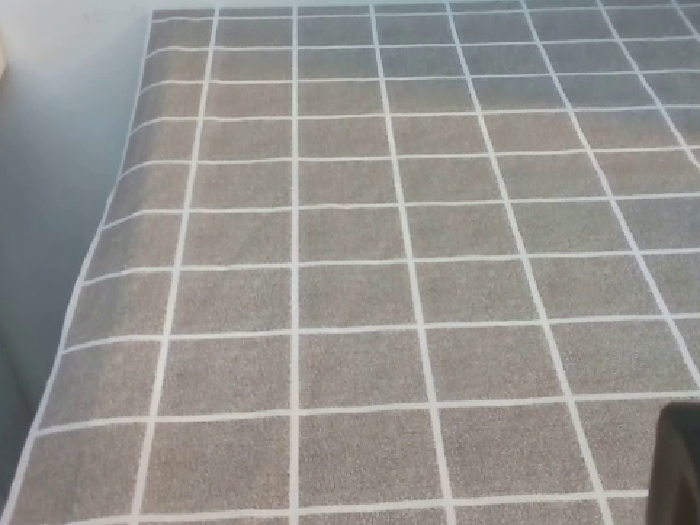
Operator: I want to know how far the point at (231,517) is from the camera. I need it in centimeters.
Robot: Looks like 29.2cm.
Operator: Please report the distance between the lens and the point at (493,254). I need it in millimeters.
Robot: Depth: 390mm.
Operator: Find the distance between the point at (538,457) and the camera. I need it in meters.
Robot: Close to 0.306m.
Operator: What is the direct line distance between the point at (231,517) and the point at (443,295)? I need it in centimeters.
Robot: Around 13.0cm.
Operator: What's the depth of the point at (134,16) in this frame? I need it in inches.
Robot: The point at (134,16) sits about 23.2in away.
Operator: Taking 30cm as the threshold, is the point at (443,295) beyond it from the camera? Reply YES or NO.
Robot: YES
